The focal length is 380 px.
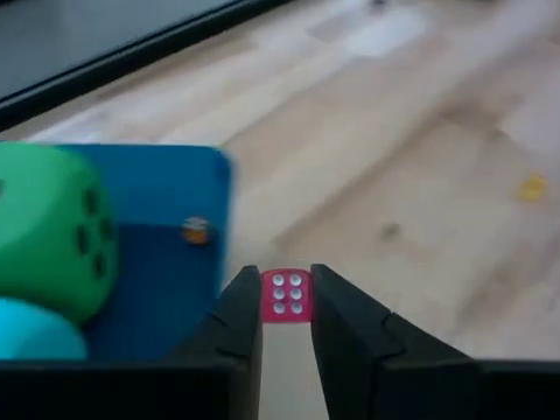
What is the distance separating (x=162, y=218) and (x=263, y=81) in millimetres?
177

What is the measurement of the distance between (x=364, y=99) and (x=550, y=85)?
0.603ft

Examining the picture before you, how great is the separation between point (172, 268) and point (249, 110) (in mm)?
162

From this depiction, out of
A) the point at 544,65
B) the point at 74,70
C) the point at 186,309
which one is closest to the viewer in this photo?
the point at 186,309

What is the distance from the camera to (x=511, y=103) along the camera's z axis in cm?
35.7

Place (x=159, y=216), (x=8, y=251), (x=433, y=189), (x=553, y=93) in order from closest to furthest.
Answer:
(x=8, y=251), (x=159, y=216), (x=433, y=189), (x=553, y=93)

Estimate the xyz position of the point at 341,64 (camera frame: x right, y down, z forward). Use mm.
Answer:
(60, -143, 379)

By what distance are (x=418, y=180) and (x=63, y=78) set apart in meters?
0.311

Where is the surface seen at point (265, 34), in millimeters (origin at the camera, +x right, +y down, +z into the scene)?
(-16, -188, 405)

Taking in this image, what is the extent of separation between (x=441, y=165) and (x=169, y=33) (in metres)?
0.284

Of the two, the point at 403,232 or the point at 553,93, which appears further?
the point at 553,93

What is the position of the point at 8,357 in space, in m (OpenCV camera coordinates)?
(-0.096, 0.052, 0.125)

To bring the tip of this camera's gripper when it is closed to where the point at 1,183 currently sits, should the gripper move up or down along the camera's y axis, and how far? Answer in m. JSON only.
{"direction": "up", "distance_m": 0.032}

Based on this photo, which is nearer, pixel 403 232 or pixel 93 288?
pixel 93 288

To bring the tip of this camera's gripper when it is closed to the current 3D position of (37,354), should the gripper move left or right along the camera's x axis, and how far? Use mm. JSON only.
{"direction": "left", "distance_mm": 98}

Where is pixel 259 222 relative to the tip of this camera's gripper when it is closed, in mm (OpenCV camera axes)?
(-17, -11, 153)

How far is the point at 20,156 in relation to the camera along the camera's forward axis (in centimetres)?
17.7

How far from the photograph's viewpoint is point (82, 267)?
180 mm

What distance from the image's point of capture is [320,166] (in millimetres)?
297

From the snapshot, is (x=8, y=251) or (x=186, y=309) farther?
(x=186, y=309)

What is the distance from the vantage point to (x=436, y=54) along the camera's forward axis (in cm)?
39.9

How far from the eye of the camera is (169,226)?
255mm

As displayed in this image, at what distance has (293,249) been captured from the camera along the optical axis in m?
0.252

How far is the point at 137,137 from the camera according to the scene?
305 mm

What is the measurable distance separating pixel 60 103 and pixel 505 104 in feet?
1.315

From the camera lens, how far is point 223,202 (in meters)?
0.216

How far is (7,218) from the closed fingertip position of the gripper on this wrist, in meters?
0.131
